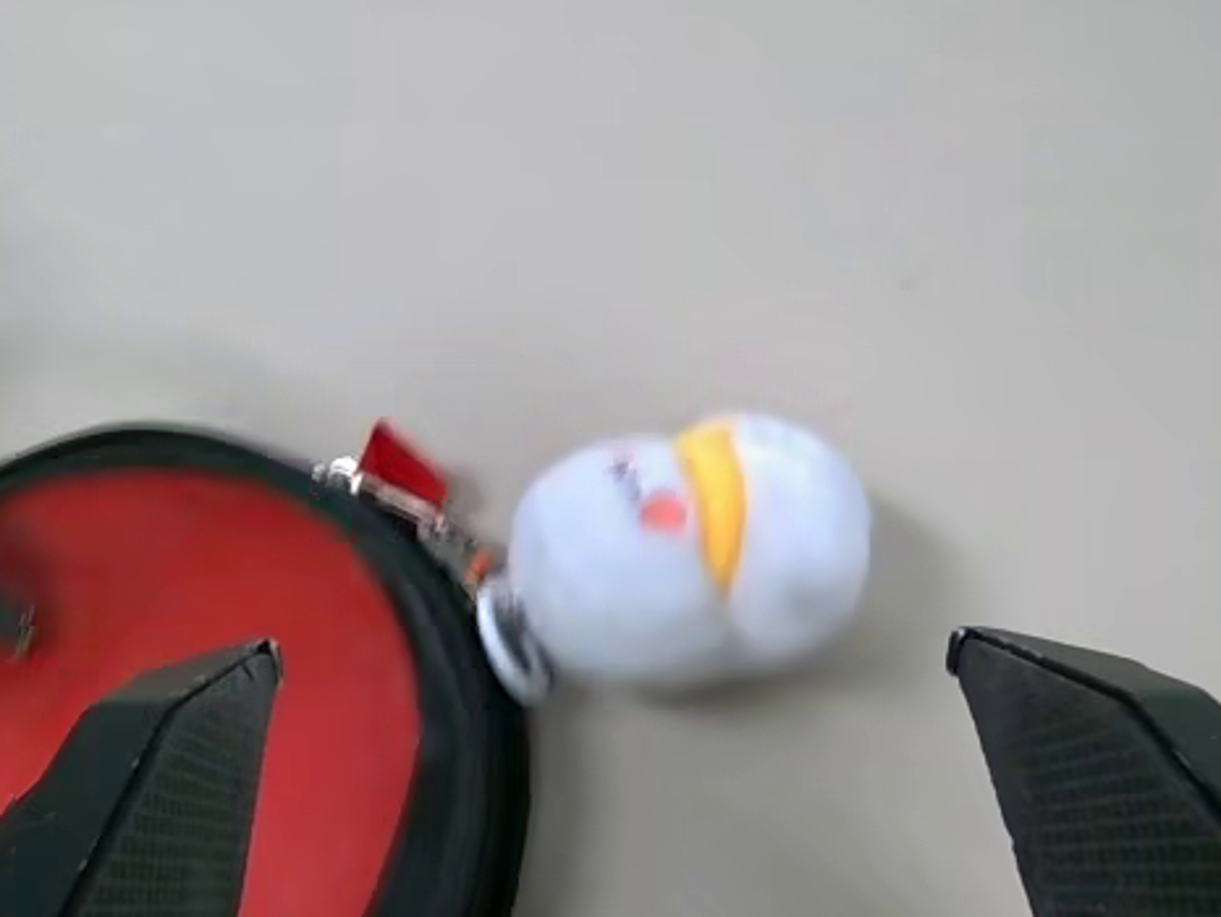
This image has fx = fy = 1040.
**Find the true width of the small white plush toy at (685, 559). (Unit: m) Digits only.**
0.048

**What's your best estimate of how long the small white plush toy at (685, 559) is? (Unit: m) Digits only.**
0.075

**Tell me how far into the scene the small white plush toy at (685, 559) sits, measured from the camera. (Unit: m) Digits only.**
0.182

